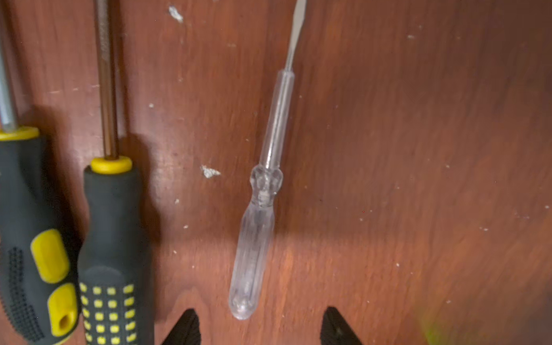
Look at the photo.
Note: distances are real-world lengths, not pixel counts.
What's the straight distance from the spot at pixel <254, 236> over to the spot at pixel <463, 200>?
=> Best guess: 10.5 centimeters.
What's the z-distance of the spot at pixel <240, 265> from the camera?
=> About 12.3 centimeters.
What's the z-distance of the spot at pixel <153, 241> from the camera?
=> 11.9 centimeters from the camera.
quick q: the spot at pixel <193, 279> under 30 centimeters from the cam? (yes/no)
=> yes
